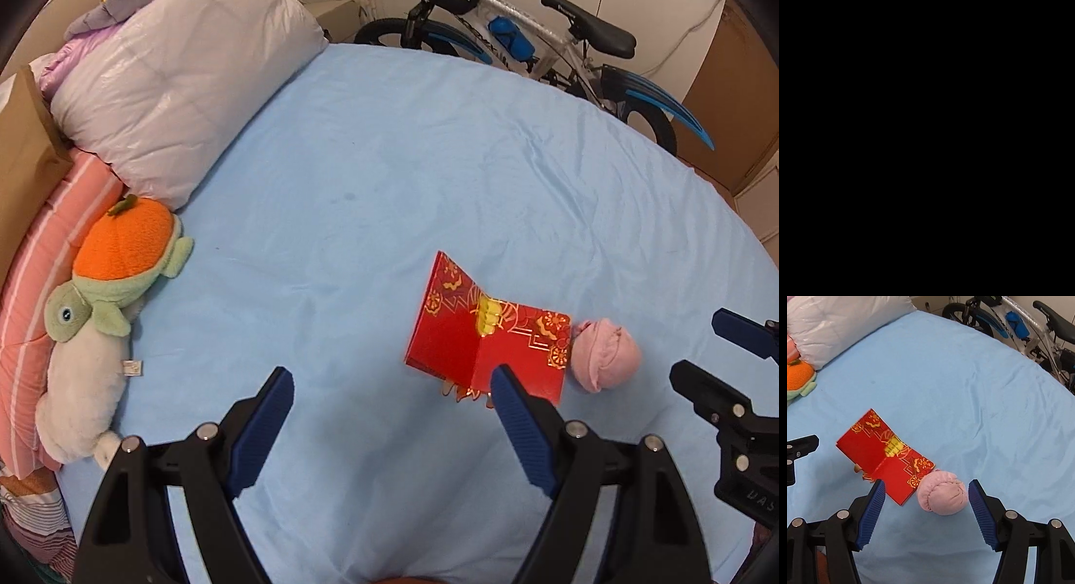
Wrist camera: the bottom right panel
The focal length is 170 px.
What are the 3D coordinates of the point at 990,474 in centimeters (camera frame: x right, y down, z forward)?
(9.8, 5.7, 25.6)

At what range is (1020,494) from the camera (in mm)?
235

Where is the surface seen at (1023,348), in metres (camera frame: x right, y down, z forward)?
(0.495, -0.482, 0.676)

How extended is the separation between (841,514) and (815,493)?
0.267 metres

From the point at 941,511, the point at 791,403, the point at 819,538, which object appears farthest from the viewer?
the point at 791,403

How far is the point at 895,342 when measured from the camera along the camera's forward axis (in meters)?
0.445

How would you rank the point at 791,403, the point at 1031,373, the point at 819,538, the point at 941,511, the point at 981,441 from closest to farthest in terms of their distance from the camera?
the point at 819,538, the point at 941,511, the point at 981,441, the point at 1031,373, the point at 791,403

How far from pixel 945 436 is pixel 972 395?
0.364ft

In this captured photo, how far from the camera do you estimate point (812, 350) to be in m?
0.366

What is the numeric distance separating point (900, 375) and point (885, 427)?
16.6 cm

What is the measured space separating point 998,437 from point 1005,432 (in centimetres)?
1.9

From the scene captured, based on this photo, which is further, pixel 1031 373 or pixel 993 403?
pixel 1031 373

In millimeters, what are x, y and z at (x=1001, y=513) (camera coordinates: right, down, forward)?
(41, 43, 83)

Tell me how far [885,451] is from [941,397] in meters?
0.156

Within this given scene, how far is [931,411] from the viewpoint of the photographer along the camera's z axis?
31.9 centimetres

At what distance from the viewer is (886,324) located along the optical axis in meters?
0.517

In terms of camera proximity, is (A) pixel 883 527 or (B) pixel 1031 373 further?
(B) pixel 1031 373

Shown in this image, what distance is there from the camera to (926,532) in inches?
8.81

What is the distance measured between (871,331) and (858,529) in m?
0.634

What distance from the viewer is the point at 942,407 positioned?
1.054 ft

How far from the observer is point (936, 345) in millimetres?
419

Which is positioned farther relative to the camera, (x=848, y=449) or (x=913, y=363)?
(x=913, y=363)

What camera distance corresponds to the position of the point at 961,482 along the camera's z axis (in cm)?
23.1
